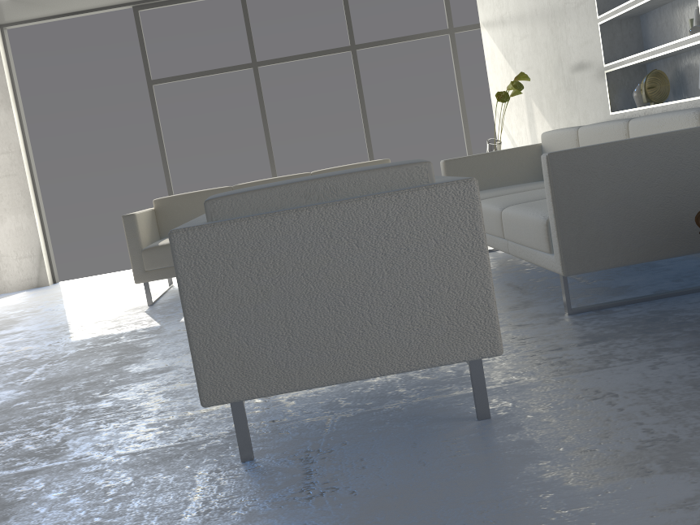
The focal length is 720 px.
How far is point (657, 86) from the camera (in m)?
3.492
